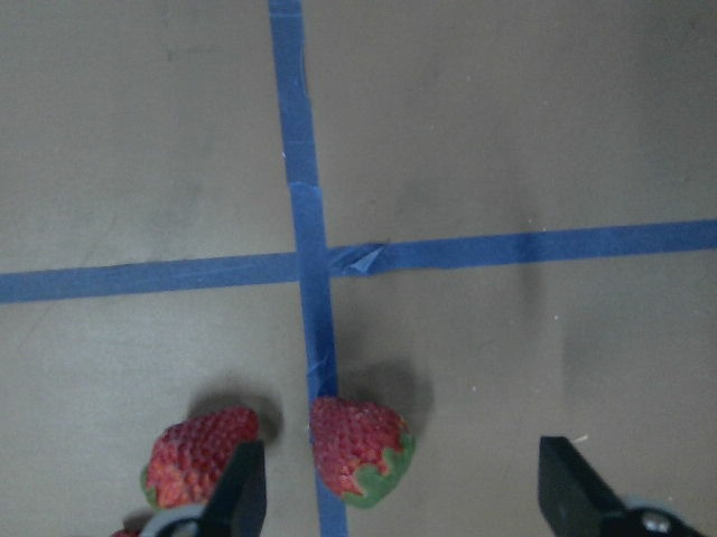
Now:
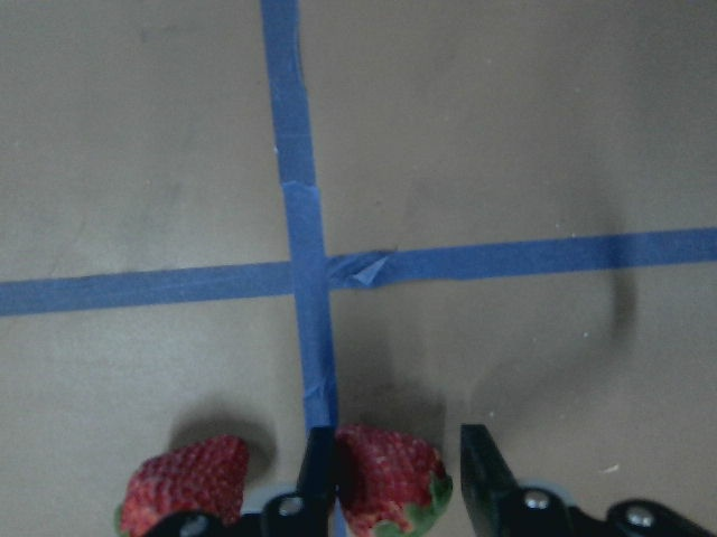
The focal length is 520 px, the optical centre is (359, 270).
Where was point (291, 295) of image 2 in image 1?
[297, 282]
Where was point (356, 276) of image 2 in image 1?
[354, 265]
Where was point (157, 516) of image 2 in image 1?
[180, 472]
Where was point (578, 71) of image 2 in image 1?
[546, 86]
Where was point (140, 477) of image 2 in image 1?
[164, 440]
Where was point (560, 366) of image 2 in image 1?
[534, 345]
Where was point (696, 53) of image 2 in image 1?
[648, 71]
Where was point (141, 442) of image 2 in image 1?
[162, 414]
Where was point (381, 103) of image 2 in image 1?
[375, 114]
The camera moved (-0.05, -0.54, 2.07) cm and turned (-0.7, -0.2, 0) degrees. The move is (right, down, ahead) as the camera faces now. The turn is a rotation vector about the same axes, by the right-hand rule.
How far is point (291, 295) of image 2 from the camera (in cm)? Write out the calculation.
In image 1: (297, 282)
Lens distortion: small
With the camera's turn undone = (297, 282) rotated by (0.7, 0.2, 0) degrees = (299, 276)
Shift in y = 276 - 295 = -19 px
Pixels from centre = 276 - 270 = 6 px
Depth = (focal length * move down - pixels from centre * move ahead) / shift = (520 * (-0.54) - 6 * 2.07) / (-19) = (-280.8 - 12.42) / (-19) = -293.22 / (-19) = 15.4 cm
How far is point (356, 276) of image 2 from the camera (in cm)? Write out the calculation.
In image 1: (354, 265)
Lens distortion: small
With the camera's turn undone = (354, 265) rotated by (0.7, 0.2, 0) degrees = (356, 259)
Shift in y = 259 - 276 = -17 px
Pixels from centre = 259 - 270 = -11 px
Depth = (focal length * move down - pixels from centre * move ahead) / shift = (520 * (-0.54) - (-11) * 2.07) / (-17) = (-280.8 - (-22.77)) / (-17) = -258.03 / (-17) = 15.2 cm
